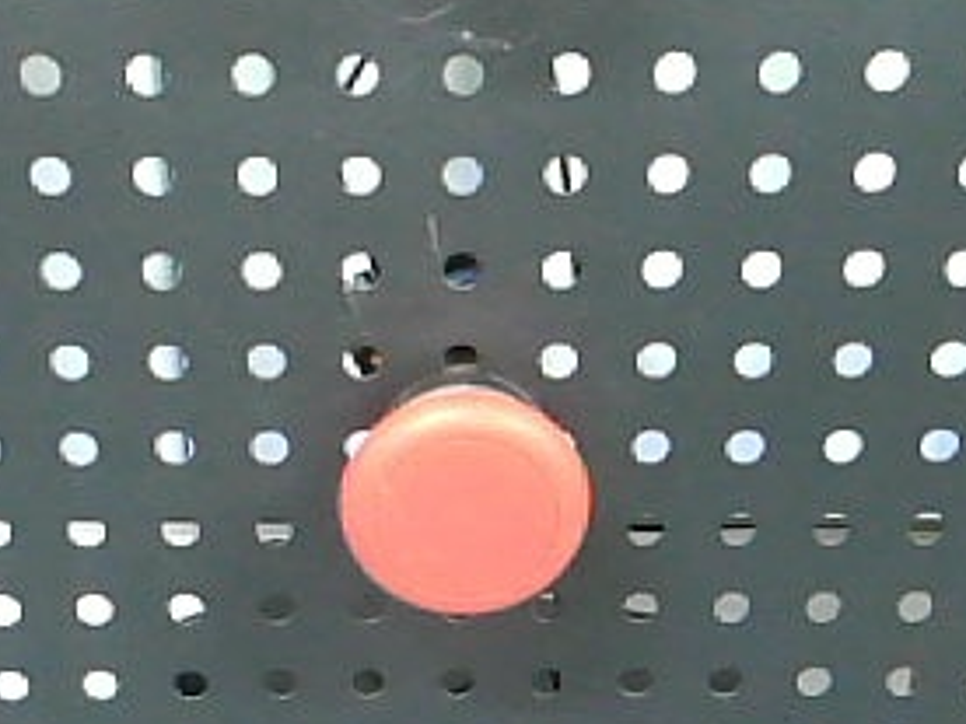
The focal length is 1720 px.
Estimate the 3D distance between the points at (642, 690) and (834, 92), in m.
0.110
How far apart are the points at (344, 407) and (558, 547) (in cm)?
4.3
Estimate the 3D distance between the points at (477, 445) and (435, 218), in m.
0.037
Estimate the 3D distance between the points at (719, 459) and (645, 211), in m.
0.045
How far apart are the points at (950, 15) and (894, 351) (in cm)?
5.3
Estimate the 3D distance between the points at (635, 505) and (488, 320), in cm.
4.2
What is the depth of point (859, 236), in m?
0.268
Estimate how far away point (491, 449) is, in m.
0.259
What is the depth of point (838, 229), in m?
0.267
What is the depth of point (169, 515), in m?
0.290
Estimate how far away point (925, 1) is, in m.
0.254
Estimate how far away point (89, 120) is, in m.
0.260
